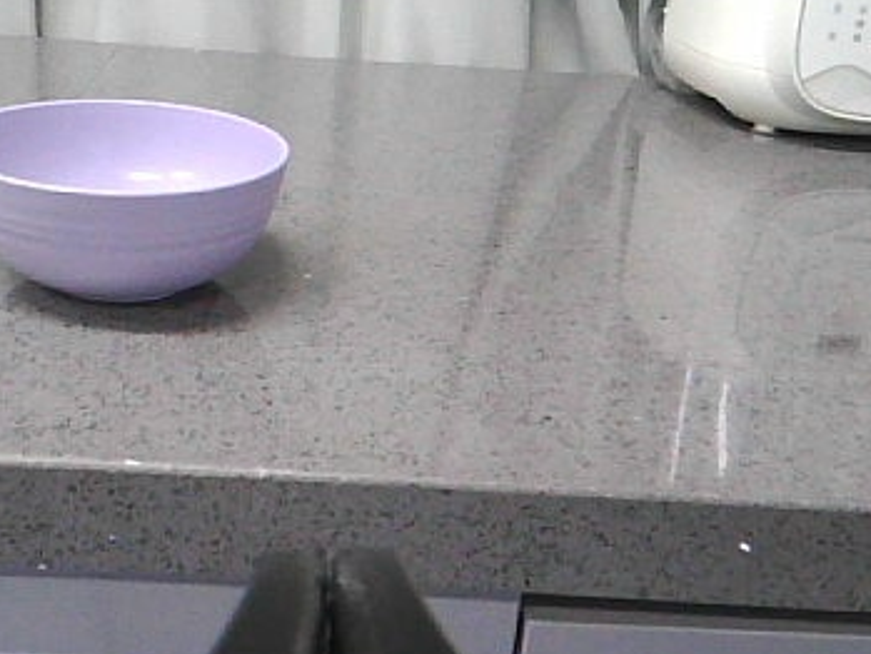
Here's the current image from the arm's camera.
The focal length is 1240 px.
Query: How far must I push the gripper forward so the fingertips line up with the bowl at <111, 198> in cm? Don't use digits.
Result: thirty-one centimetres
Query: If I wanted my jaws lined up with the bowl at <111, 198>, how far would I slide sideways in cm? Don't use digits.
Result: seven centimetres to the left
